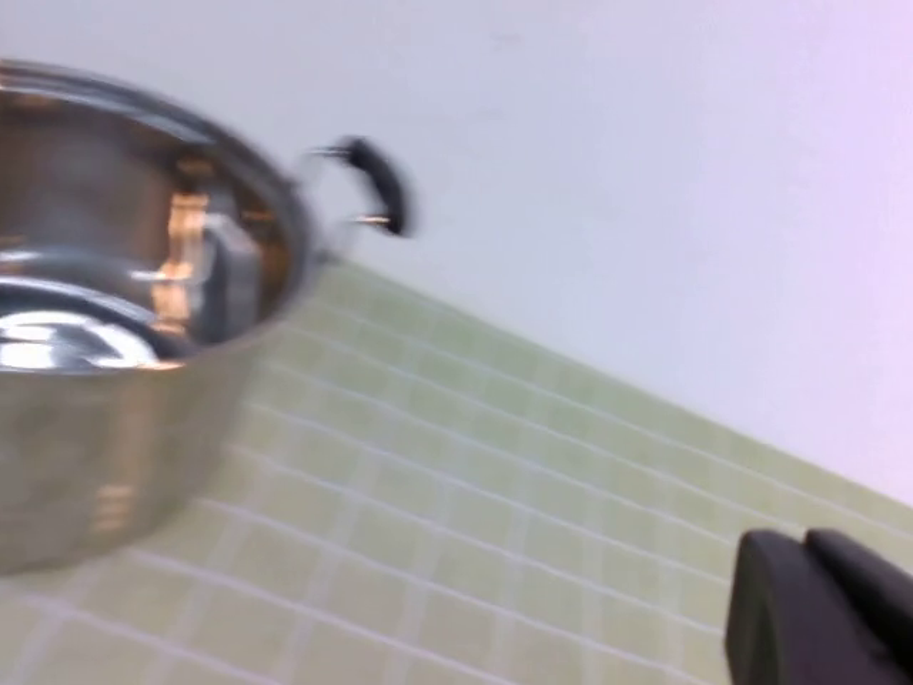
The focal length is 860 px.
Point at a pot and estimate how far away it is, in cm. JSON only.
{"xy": [129, 300], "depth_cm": 49.4}
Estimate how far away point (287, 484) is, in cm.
45.9
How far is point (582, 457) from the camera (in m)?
0.576
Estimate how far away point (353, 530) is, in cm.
45.4
